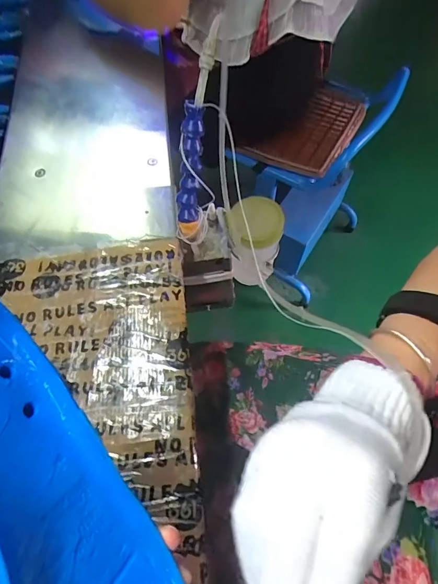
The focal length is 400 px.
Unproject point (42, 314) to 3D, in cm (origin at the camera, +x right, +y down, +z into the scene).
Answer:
(-19.7, 2.5, 44.5)

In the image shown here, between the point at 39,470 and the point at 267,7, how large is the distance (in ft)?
2.504

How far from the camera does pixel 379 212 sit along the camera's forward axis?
57.54 inches

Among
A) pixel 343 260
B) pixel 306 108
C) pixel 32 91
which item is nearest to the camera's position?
pixel 32 91

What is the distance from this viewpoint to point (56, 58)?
71.2 cm

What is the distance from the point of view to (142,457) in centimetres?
36.8

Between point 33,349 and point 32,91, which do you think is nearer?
point 33,349

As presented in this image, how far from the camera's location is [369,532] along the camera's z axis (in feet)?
0.608

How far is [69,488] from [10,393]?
6.0cm

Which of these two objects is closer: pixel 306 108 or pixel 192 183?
pixel 192 183

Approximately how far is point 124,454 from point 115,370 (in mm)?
84

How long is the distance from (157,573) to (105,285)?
29.9cm

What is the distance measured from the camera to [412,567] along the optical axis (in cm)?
28.3

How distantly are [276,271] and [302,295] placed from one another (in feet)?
0.376

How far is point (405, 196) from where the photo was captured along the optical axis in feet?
5.090

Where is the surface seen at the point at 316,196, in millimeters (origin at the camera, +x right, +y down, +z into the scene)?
(229, -225, 938)

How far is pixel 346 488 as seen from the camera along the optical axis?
0.193m

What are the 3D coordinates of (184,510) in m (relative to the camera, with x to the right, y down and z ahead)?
(-0.030, 0.191, 0.349)

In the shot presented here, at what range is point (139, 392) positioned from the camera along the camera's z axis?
1.313 feet

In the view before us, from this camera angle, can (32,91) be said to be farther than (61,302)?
Yes

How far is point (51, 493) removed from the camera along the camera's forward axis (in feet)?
0.675

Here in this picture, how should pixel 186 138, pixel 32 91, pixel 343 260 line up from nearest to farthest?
pixel 186 138 < pixel 32 91 < pixel 343 260

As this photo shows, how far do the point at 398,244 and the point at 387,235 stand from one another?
124 mm
